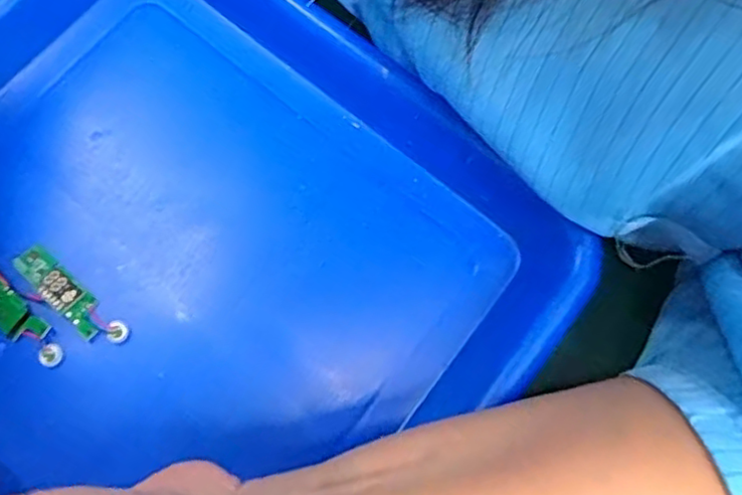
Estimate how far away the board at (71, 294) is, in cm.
23.3
